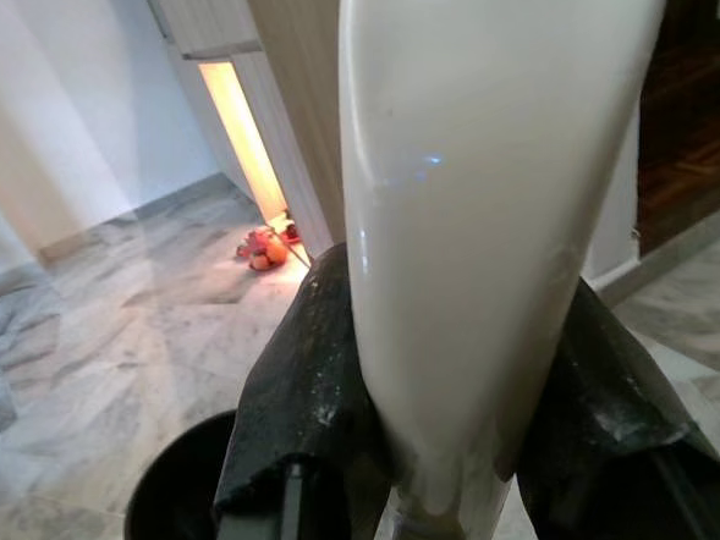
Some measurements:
From the viewpoint of this photo, the surface at [565, 113] is 61 mm away.
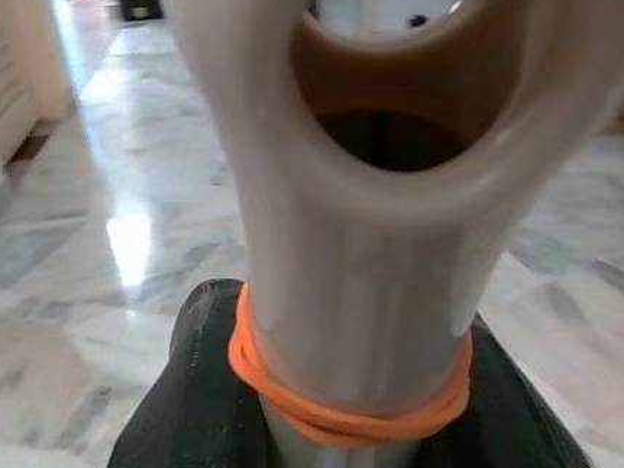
From the viewpoint of this photo, the surface at [296, 125] is 59 mm away.
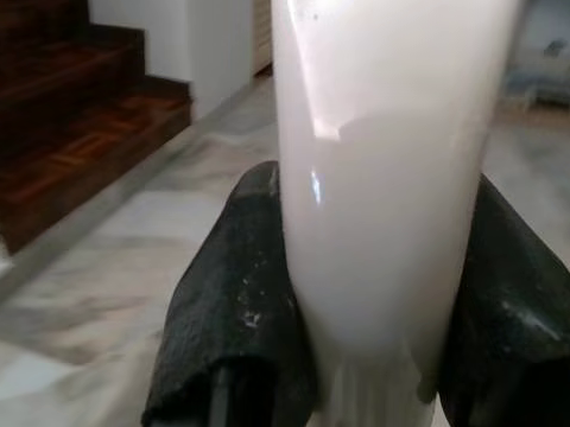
From the viewpoint of this photo, the surface at [315, 382] is 65 mm away.
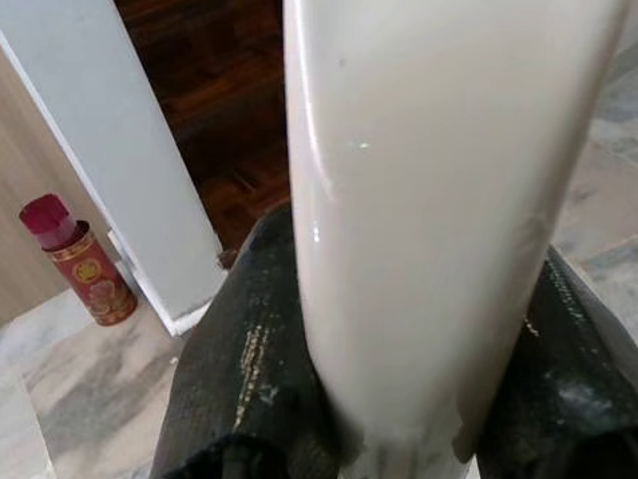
From the viewpoint of this photo, the surface at [163, 335] is 1180 mm away.
